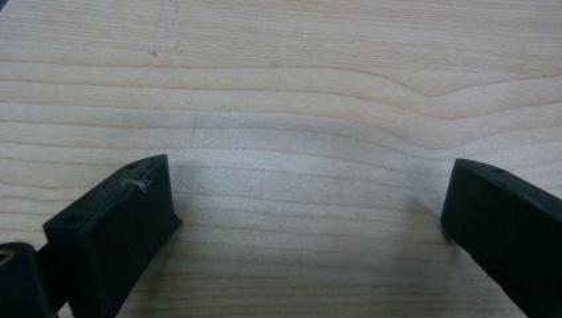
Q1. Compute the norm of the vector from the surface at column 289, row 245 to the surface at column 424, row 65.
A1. 10.0cm

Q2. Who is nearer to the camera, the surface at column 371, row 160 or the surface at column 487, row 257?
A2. the surface at column 487, row 257

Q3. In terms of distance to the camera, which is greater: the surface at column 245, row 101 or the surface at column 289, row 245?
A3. the surface at column 245, row 101

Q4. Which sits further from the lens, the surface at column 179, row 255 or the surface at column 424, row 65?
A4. the surface at column 424, row 65

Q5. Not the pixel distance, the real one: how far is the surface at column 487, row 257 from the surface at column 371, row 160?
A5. 4.7cm

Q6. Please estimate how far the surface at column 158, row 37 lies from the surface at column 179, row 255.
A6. 10.1cm

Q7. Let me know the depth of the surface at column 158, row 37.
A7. 13.6cm

